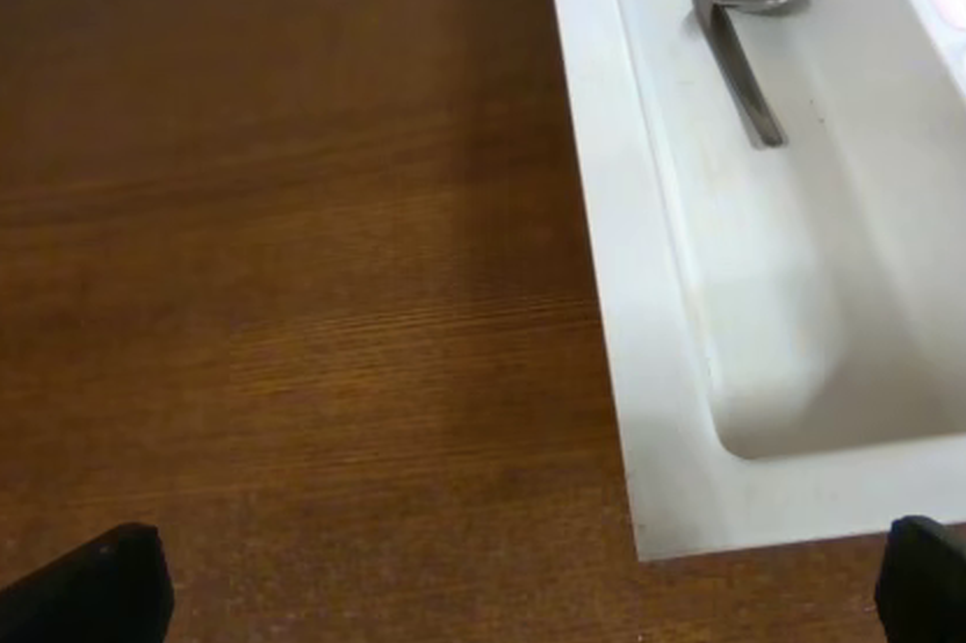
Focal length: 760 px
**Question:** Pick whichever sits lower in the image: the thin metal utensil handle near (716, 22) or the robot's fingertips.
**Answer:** the robot's fingertips

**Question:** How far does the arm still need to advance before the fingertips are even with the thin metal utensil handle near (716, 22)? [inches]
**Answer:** 8.2 inches

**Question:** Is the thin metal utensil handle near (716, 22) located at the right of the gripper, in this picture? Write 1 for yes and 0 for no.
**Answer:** 1

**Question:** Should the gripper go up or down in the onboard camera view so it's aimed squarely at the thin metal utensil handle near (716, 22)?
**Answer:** up

